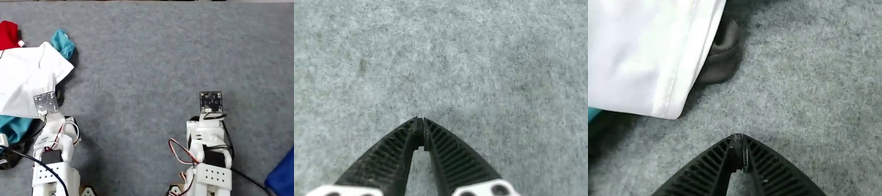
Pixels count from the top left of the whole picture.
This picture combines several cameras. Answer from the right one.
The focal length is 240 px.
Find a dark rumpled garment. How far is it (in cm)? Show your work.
Location: (721, 56)
Edge pixels: (712, 83), (736, 23)
Span in the image = sqrt((736 - 712)**2 + (83 - 23)**2) = 65 px
True span ~ 4.1 cm
Distance = focal length * true span / span in the image = 240 * 4.1 / 65 = 15.1 cm
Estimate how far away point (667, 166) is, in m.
0.14
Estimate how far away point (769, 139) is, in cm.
14.9
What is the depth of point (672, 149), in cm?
14.7
